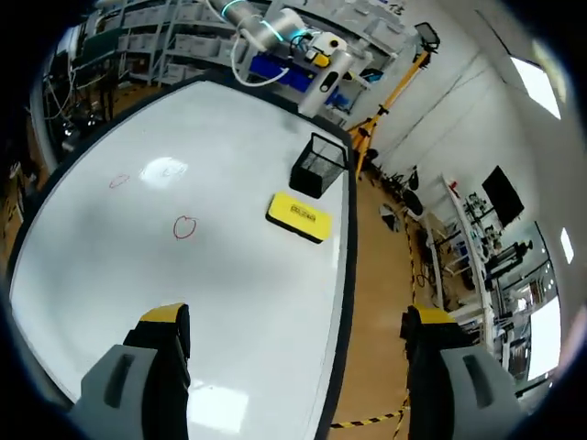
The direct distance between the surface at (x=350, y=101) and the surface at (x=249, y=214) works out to 2.16 m.
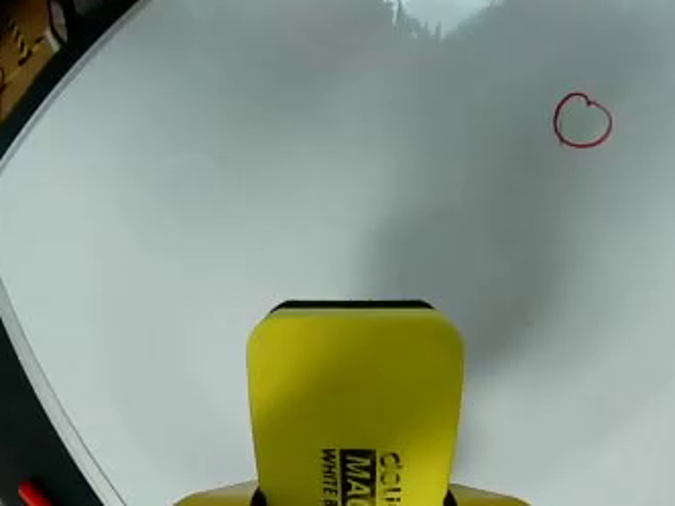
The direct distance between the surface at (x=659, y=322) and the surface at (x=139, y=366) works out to 0.28 m.
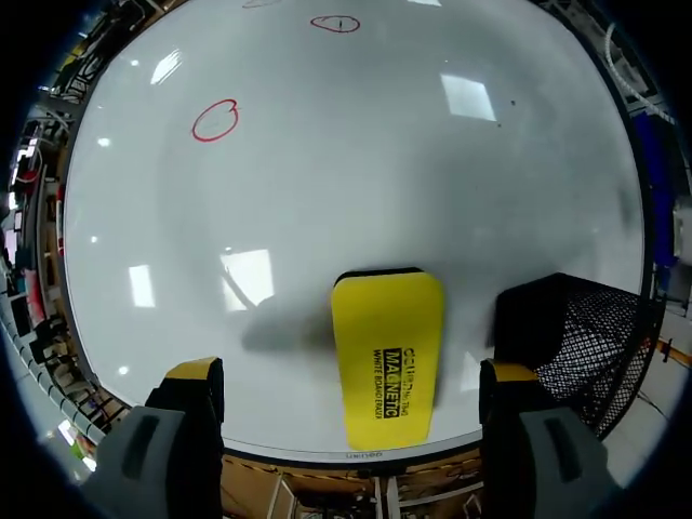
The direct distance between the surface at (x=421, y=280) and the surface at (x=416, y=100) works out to 0.11 m.
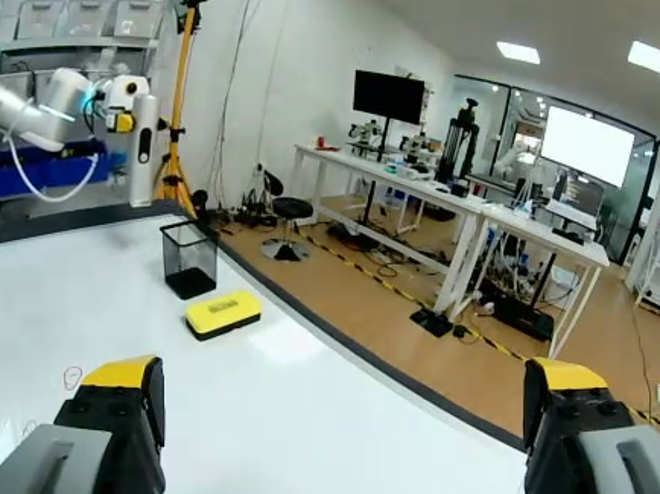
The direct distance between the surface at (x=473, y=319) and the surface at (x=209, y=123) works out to 2.52 m.
